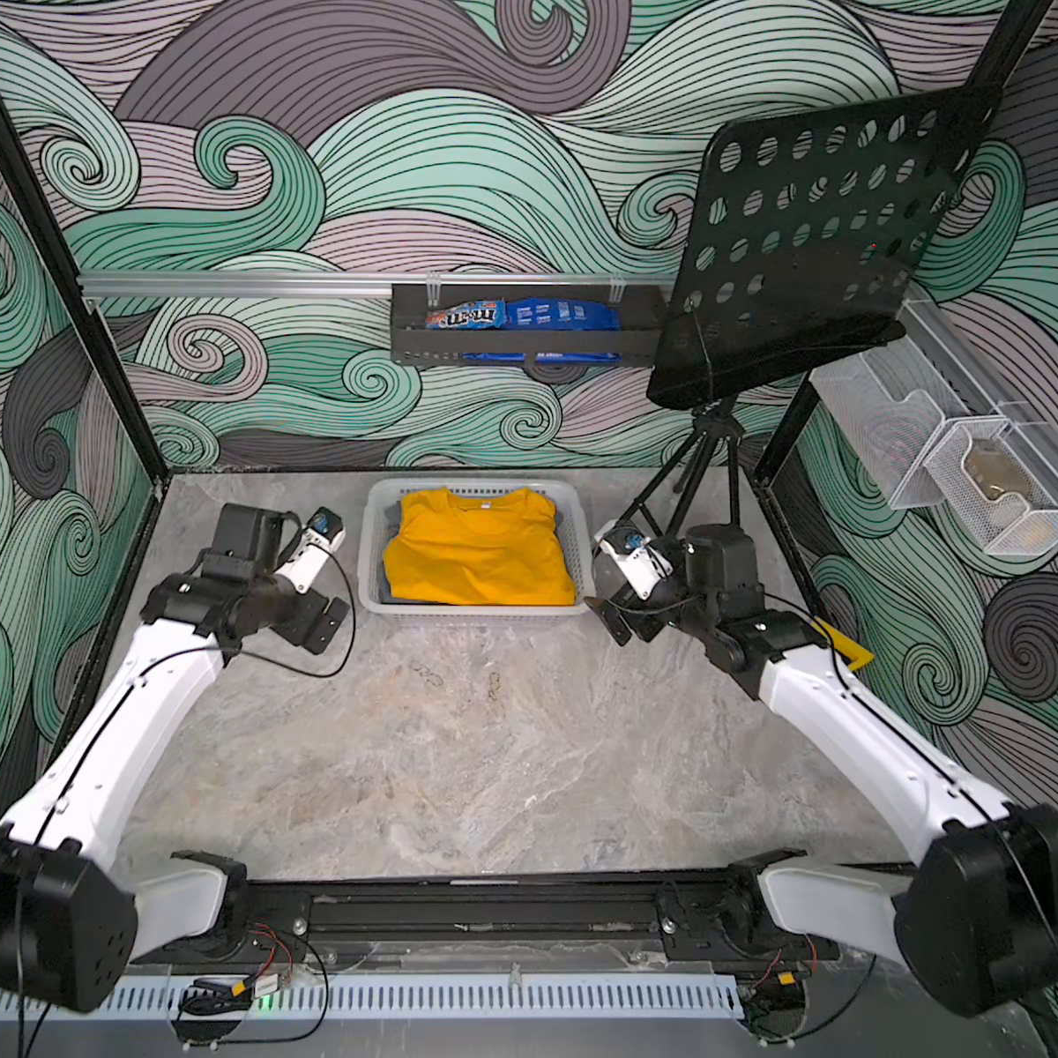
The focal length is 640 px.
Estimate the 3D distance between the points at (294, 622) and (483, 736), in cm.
34.8
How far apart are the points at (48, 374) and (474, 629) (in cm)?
74.0
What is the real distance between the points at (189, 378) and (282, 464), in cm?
23.7
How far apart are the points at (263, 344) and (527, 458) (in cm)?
53.3
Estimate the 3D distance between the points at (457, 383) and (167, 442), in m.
0.570
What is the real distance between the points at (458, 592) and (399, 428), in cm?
39.3
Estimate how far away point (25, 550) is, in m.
0.880
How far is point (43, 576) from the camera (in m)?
0.919
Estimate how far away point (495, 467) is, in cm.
126.4
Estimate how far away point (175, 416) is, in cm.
117.9
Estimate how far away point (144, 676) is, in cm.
48.5
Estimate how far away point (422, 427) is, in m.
1.210
